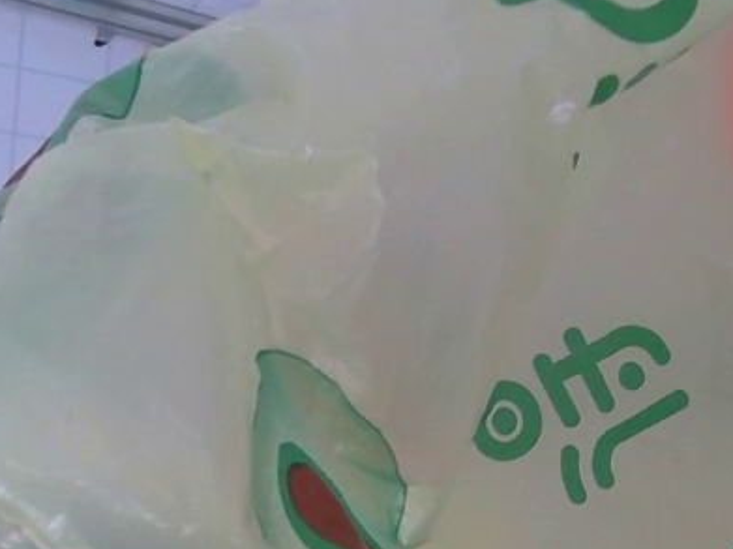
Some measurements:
What's the camera's distance to the surface at 10,40 in metres? A rough figure will do. Answer in JSON.
Answer: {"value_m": 0.77}
Tell me if the surface at 40,111 is nearer to the camera than 0.31 metres. Answer in JSON.
Answer: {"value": false}
Depth to the surface at 117,27, please. (in metres) A rough figure will do. Answer in JSON.
Answer: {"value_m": 0.81}
Please report the distance between the lens and the surface at 75,77. (in metres) A rough figure will do. Answer in JSON.
Answer: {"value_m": 0.80}
Is the surface at 72,66 in excess of 0.3 metres from the lens? Answer in JSON.
Answer: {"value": true}
